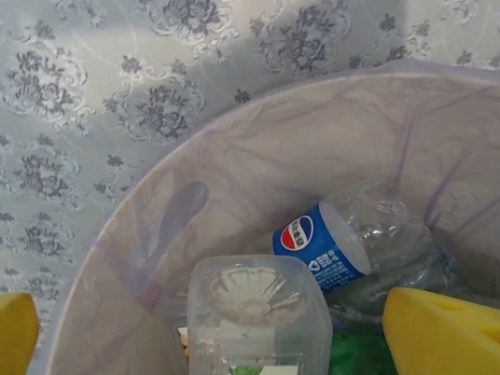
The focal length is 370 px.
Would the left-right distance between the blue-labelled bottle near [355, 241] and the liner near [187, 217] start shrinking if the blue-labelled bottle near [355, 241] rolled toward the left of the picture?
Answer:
Yes.
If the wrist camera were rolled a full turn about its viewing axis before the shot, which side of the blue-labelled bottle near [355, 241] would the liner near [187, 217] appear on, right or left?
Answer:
Left.
